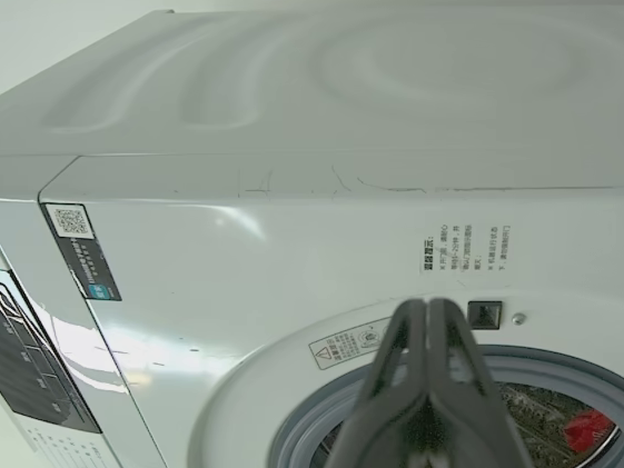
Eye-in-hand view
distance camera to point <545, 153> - 0.302 meters
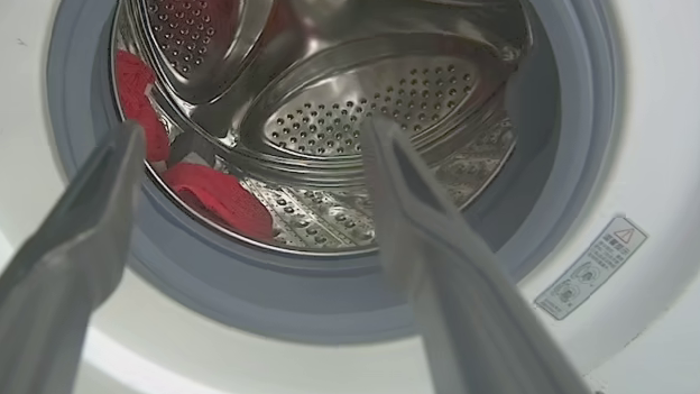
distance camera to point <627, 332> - 0.396 meters
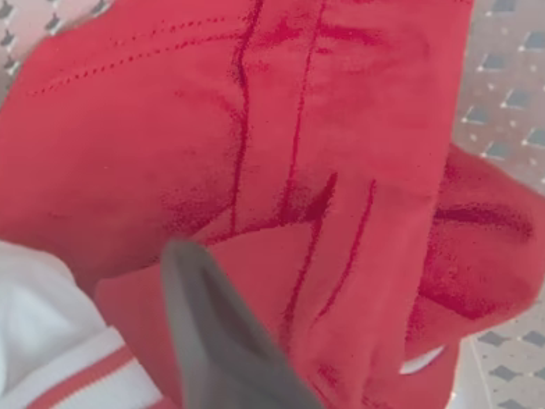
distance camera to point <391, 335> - 0.200 meters
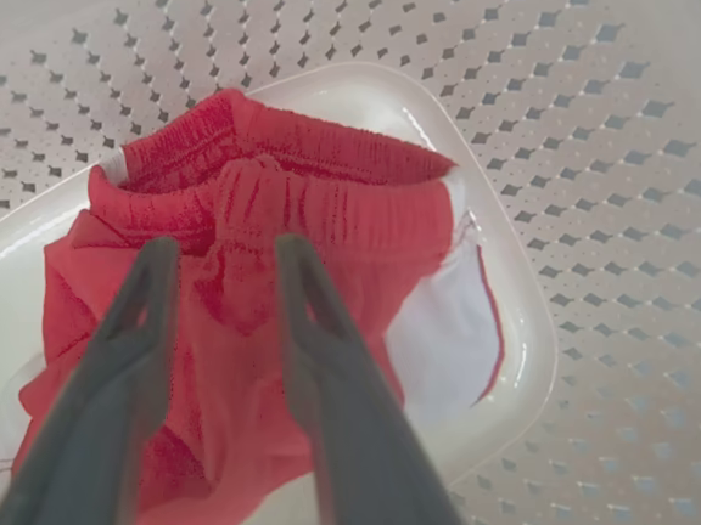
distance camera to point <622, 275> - 0.249 meters
